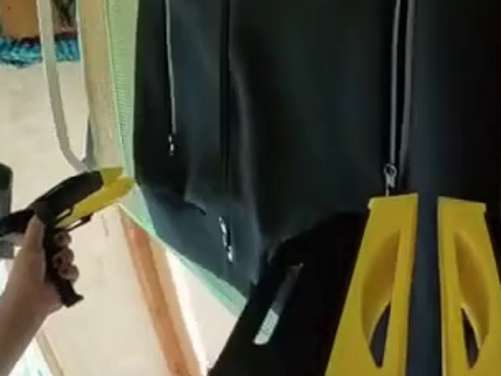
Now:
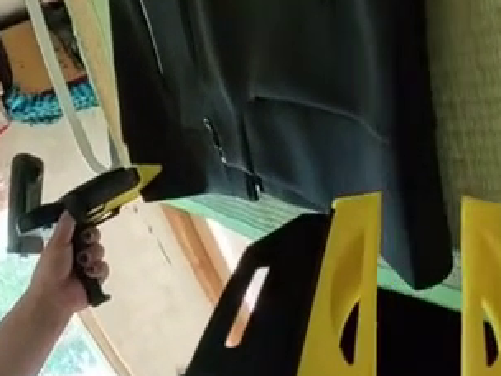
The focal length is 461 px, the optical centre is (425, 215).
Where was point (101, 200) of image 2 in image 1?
moved
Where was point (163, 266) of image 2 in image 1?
[103, 236]
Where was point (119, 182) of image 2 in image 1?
moved
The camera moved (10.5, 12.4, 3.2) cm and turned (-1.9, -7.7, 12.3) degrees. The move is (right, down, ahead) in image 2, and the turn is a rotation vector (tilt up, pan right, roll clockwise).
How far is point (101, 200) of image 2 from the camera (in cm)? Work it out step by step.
Same point in image 1: it moved, so can't triangulate
Depth ~ 44.4 cm
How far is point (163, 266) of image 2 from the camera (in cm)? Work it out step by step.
Same point in image 1: (103, 236)
Lens distortion: too large to triangulate
Depth ~ 308.1 cm
